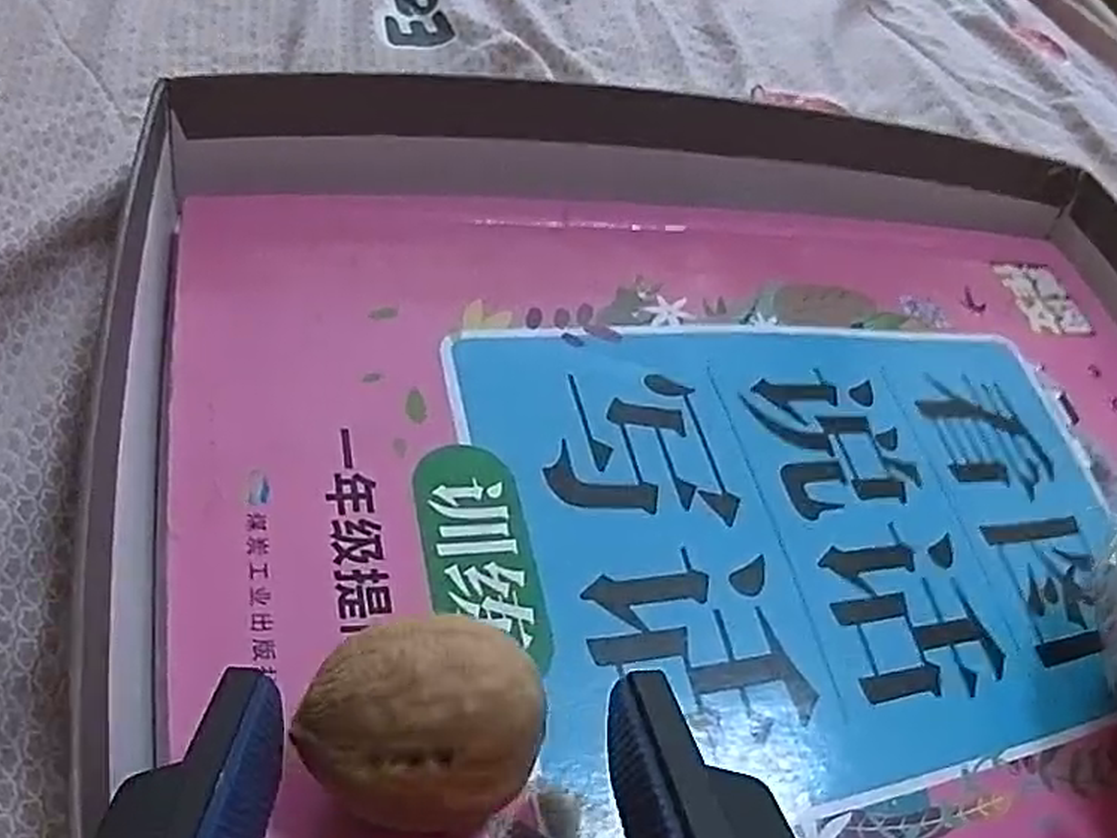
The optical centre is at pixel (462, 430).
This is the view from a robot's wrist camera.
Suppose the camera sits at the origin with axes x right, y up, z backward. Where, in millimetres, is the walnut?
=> (-4, -34, -115)
